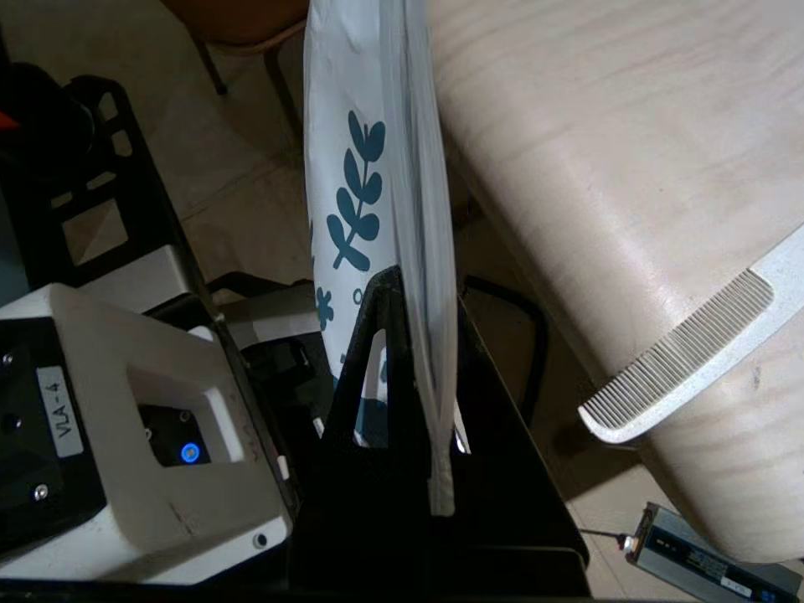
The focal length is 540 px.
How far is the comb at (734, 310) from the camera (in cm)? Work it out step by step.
Actual size: about 2.9 cm
Endpoints: (718, 290), (761, 343)
Size in the image = sqrt((761 - 718)^2 + (343 - 290)^2) = 68 px
Distance from the camera = focal length * actual size / size in the image = 540 * 2.9 / 68 = 23.0 cm
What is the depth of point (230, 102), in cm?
127.3
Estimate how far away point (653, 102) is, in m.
0.271
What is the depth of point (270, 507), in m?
0.419
